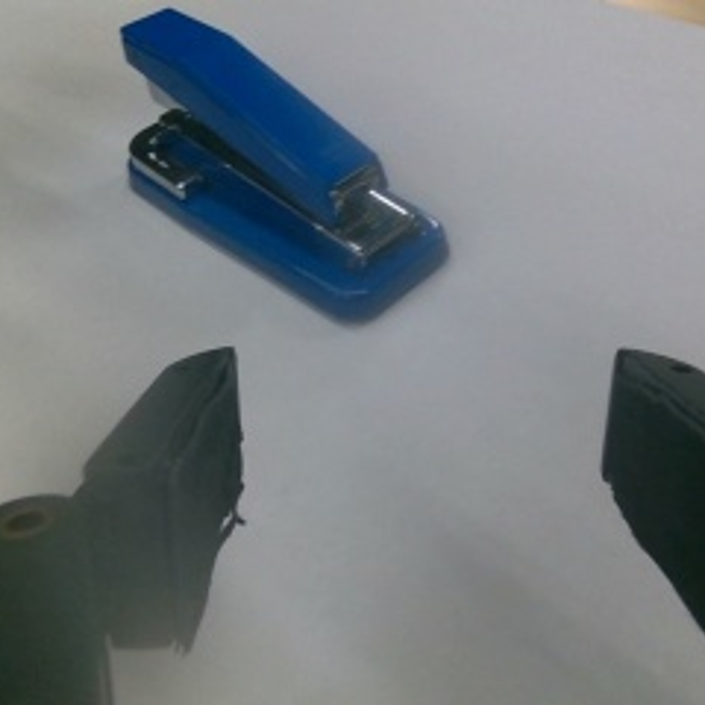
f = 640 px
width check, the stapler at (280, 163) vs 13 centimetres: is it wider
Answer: No.
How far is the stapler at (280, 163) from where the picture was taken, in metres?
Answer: The estimated depth of the stapler at (280, 163) from the camera is 0.193 metres.
